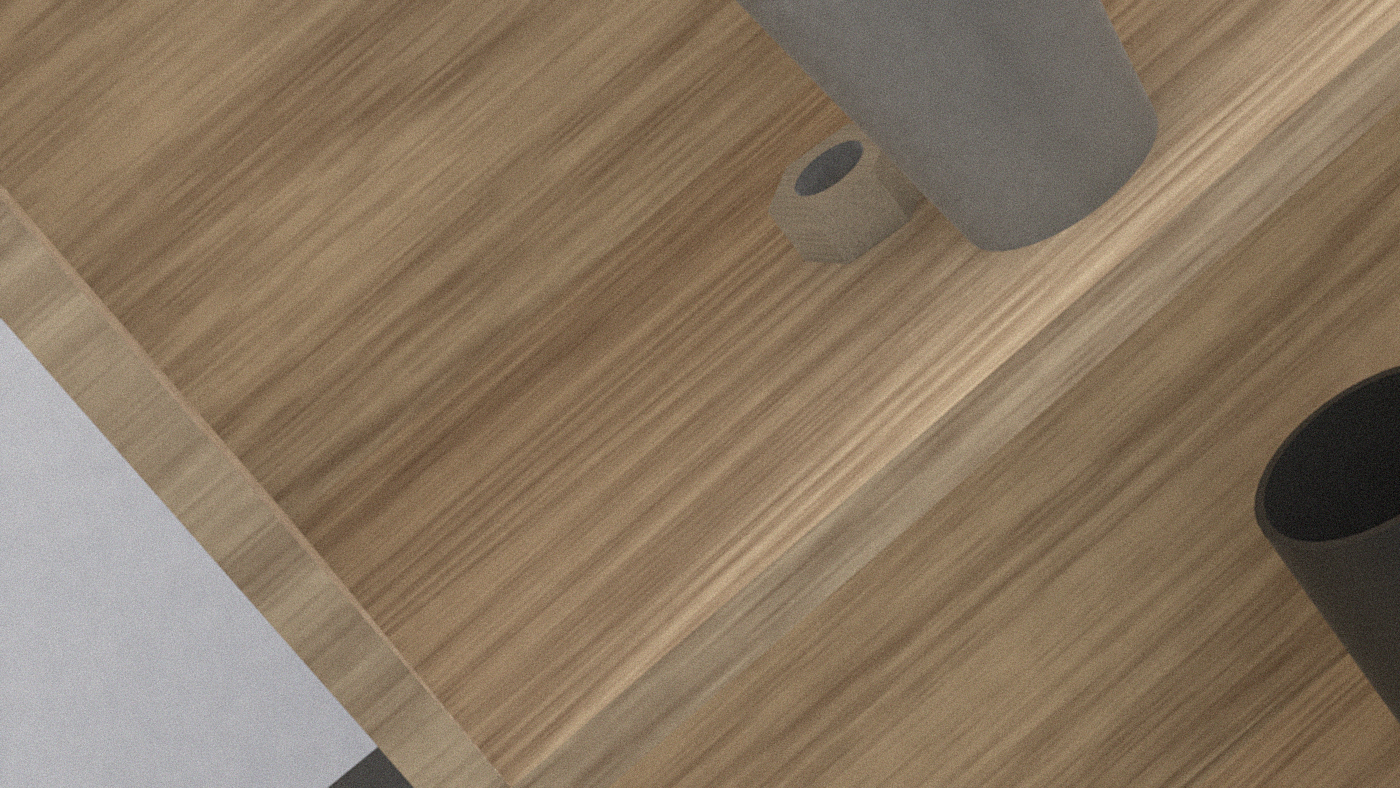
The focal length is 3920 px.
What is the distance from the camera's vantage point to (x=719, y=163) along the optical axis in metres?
1.048

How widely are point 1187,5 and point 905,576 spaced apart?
21.9 cm

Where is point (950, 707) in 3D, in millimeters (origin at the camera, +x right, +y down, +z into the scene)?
(72, 90, 1122)

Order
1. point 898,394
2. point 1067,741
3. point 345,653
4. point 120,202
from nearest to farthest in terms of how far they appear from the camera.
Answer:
1. point 345,653
2. point 898,394
3. point 120,202
4. point 1067,741

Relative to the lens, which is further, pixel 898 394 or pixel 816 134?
pixel 816 134

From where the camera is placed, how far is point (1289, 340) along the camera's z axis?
1127 millimetres

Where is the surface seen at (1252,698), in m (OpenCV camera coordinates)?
(0.163, 0.090, 1.156)

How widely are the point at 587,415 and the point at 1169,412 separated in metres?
0.215

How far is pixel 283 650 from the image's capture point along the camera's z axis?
3279mm

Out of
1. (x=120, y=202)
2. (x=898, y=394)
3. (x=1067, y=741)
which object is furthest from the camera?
(x=1067, y=741)

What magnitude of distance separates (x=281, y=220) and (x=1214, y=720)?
327mm

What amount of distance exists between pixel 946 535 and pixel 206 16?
0.263 meters

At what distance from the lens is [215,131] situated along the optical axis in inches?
39.44

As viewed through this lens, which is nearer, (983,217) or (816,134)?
(983,217)

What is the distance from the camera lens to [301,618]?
832mm

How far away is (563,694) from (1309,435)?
0.281 metres

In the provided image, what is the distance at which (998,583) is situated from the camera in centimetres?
111.6

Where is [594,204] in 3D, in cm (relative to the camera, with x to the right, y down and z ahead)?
(-2.8, -5.0, 104.3)

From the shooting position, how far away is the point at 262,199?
101.1cm

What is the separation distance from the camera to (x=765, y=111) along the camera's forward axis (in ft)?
3.452

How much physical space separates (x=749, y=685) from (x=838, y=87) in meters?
0.258

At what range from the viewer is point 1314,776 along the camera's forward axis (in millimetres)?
1129
